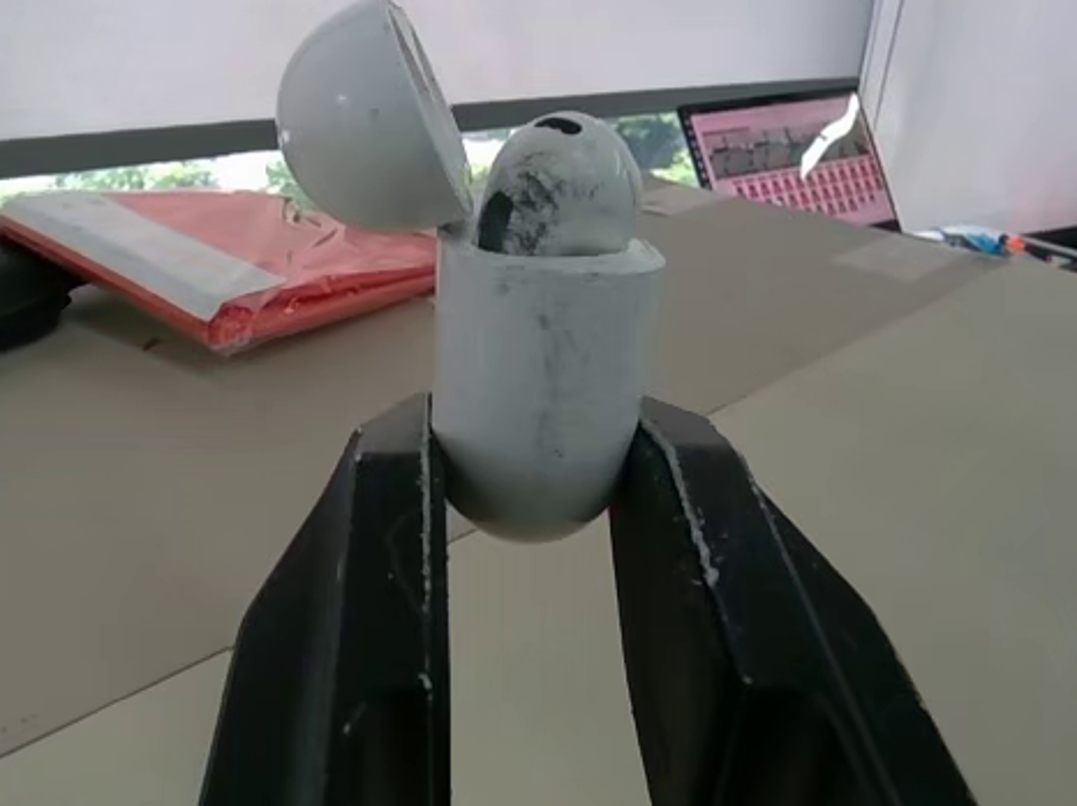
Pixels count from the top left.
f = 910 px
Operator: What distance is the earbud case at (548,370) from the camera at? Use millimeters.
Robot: 80 millimeters
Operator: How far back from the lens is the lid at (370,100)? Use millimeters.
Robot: 78 millimeters
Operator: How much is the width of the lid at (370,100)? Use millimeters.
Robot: 15 millimeters
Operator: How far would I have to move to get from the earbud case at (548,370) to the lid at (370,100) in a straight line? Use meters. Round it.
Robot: 0.03 meters
